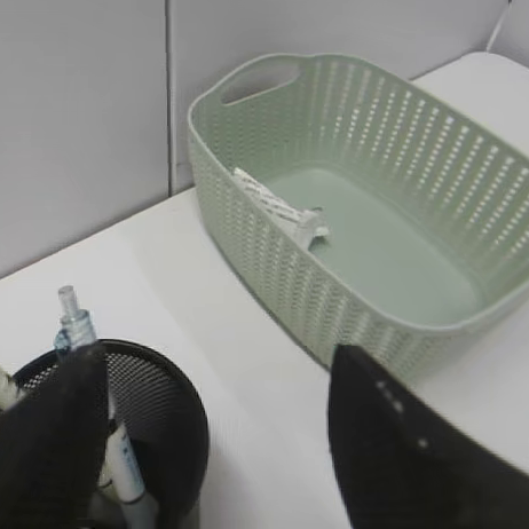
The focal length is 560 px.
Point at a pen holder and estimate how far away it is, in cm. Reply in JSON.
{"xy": [157, 400], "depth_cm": 23.5}
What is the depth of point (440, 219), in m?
0.377
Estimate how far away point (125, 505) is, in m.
0.228
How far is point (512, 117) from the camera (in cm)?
49.7
